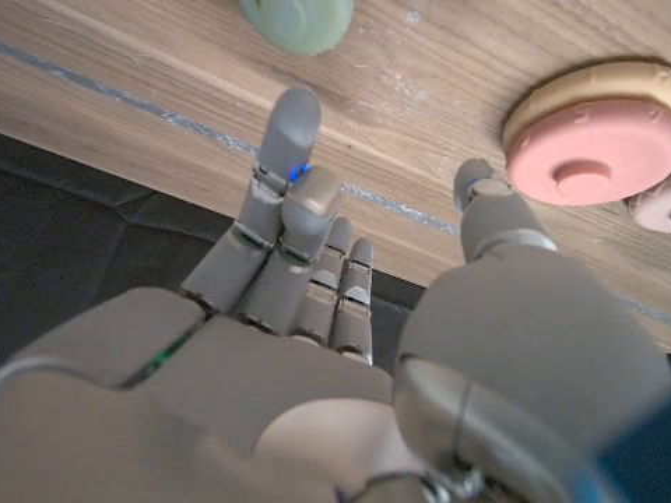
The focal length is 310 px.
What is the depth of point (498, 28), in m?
0.16
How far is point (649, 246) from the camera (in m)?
0.31
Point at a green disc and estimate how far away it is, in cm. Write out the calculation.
Location: (298, 21)
Endpoints: (255, 27), (347, 27)
Apparent span = 347 - 255 = 92 px
True span ~ 5.0 cm
Depth = focal length * true span / apparent span = 310 * 5.0 / 92 = 16.8 cm
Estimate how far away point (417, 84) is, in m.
0.20
